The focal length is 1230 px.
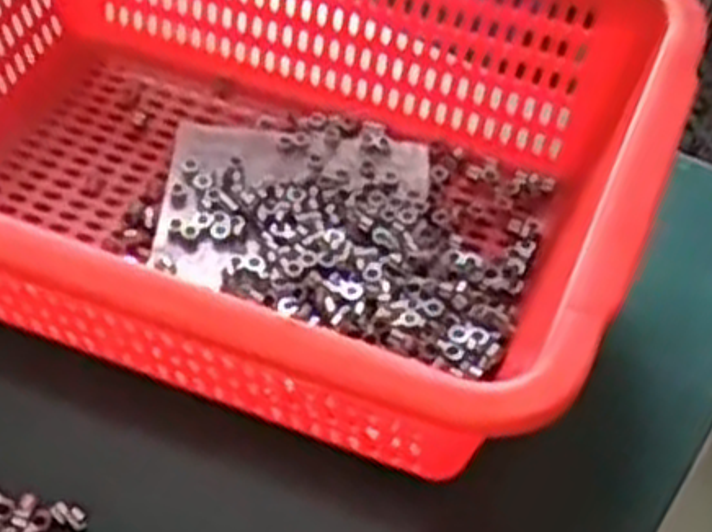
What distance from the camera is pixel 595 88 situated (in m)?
0.511

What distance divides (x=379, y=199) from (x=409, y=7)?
8.4cm

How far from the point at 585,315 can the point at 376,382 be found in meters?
0.068

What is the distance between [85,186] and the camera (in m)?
0.528

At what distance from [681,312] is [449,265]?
0.307 ft

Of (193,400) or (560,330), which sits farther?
(193,400)

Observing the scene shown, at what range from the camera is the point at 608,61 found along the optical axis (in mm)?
502

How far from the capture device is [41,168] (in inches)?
20.94

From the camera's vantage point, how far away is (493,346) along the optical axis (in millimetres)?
458

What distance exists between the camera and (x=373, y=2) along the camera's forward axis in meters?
0.531

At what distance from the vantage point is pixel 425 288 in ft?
1.576

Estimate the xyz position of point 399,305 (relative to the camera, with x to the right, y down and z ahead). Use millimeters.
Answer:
(17, 15, 473)

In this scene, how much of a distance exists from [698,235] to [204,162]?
0.693 ft

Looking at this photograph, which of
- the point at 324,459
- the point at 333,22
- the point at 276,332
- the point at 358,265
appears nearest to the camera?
the point at 276,332

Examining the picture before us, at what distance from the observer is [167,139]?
0.547 metres

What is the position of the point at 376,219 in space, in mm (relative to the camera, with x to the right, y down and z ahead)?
(9, -19, 510)

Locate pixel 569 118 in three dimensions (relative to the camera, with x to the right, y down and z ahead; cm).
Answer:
(9.1, -6.3, 52.6)

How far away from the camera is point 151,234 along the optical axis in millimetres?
508

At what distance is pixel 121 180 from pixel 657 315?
0.232m

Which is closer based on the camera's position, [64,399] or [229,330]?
[229,330]

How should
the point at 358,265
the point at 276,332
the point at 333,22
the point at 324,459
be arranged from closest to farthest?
the point at 276,332 < the point at 324,459 < the point at 358,265 < the point at 333,22

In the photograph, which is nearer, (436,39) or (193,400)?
(193,400)

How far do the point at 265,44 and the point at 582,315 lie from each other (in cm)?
25.3
